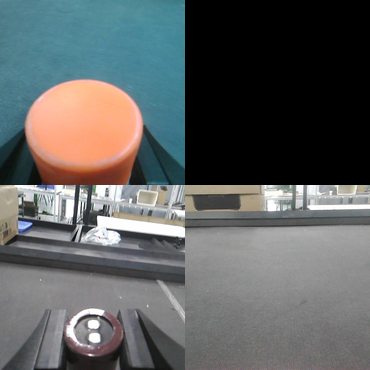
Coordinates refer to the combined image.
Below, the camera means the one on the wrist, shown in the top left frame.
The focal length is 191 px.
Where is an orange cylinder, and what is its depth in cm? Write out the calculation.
Location: (83, 123)
Opposite edges: (25, 132), (142, 132)
Span in the image = 142 - 25 = 117 px
Real span ≈ 4.5 cm
Distance from the camera = focal length * real span / span in the image = 191 * 4.5 / 117 = 7.3 cm
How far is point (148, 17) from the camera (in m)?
0.351
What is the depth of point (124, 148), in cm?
6.7
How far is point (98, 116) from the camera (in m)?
0.078
